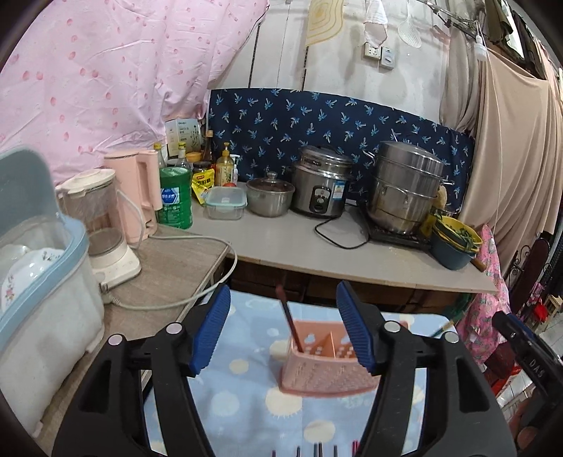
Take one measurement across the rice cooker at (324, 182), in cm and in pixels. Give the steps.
Physical size ≈ 22.6 cm
Endpoints: (292, 179), (348, 185)
Size in the image = √((348 − 292)² + (185 − 179)²) = 56 px
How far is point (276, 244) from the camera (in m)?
0.659
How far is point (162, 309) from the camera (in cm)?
34.1
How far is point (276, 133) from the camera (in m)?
0.998
